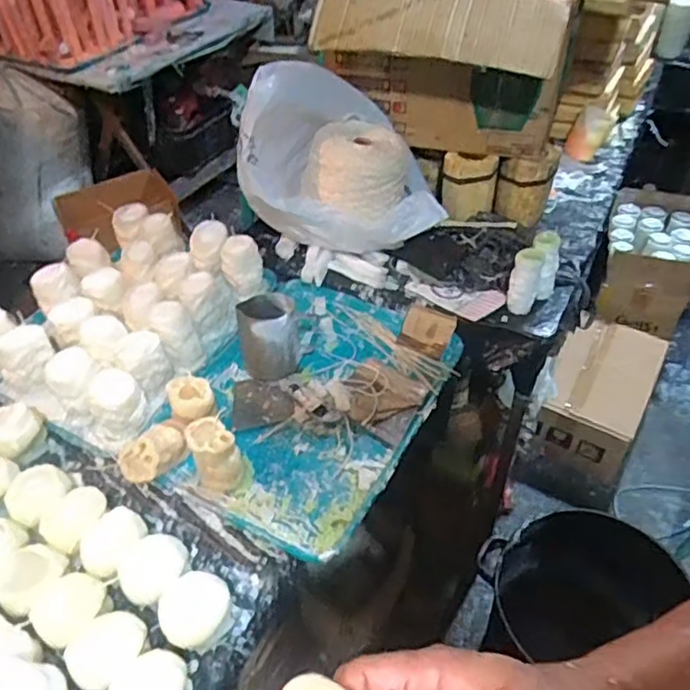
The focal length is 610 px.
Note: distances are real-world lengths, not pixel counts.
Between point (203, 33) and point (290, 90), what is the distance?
1.288 meters

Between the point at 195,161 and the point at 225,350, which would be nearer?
the point at 225,350

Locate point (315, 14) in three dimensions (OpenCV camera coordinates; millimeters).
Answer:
(-43, -484, 891)

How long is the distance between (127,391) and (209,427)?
5.30 inches

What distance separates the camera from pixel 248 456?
84.9cm

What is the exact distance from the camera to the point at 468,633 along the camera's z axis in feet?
4.282

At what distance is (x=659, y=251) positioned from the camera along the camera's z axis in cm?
170.5

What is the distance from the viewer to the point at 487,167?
101.5cm

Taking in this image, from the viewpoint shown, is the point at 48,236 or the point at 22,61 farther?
the point at 48,236

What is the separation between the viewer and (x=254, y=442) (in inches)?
33.93

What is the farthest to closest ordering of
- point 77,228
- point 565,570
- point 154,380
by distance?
point 77,228
point 565,570
point 154,380

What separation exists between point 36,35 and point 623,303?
187.7cm

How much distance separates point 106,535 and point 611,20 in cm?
127.3

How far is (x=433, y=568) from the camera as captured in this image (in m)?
1.332

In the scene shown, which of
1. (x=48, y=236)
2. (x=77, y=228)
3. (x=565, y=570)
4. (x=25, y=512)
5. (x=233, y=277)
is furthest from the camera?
(x=48, y=236)

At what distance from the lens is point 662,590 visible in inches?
43.87

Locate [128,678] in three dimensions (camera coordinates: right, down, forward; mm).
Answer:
(-218, 336, 613)

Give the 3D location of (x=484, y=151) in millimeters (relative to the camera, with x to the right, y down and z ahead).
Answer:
(235, -326, 1026)

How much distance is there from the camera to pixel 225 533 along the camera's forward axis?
0.779 metres

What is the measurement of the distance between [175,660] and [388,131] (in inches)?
31.91

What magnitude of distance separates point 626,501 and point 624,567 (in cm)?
41.6

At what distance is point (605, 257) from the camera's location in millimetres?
1629

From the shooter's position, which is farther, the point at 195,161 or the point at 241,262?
the point at 195,161
